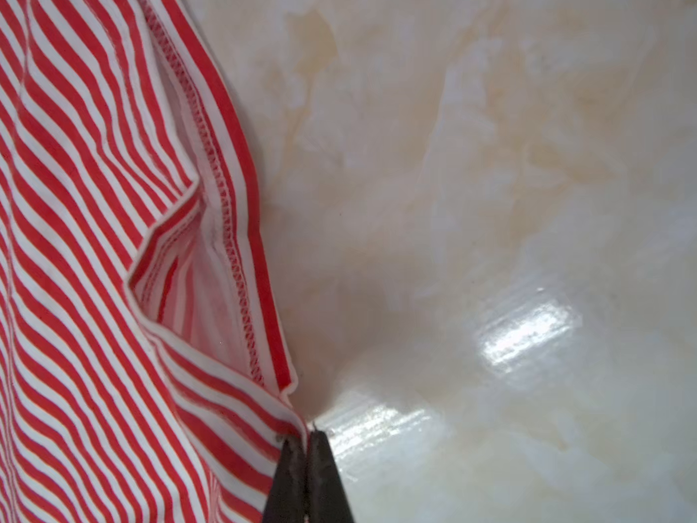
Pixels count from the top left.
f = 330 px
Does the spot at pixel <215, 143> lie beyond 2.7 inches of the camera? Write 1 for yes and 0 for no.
1

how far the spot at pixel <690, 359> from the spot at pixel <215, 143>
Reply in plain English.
roughly 6 inches

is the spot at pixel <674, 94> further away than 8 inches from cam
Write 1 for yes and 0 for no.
0

